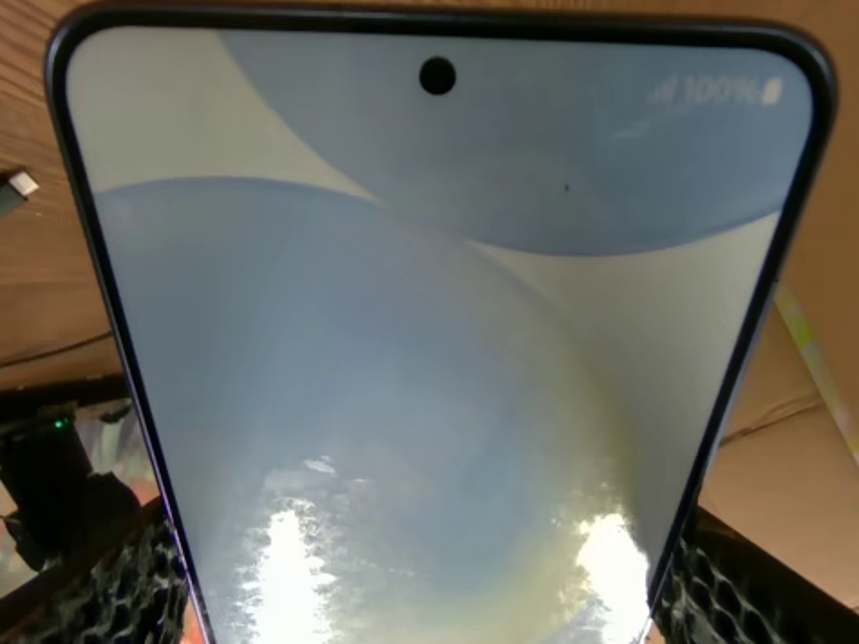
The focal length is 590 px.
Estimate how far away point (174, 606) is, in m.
0.085
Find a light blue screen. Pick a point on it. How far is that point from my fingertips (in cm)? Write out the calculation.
Where the fingertips would meet: pixel (429, 527), depth ≈ 9.5 cm
Light blue screen: pixel (434, 355), depth ≈ 7.0 cm
Ahead = object depth - fingertip depth = 7.0 - 9.5 = -2.5 cm
Right of the fingertips ≈ 0.1 cm
Down from the fingertips ≈ -2.9 cm
Distance = √(ahead² + right² + down²) = √((-2.5)² + 0.1² + (-2.9)²) = 3.8 cm
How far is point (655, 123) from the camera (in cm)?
5.7
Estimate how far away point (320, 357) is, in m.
0.071
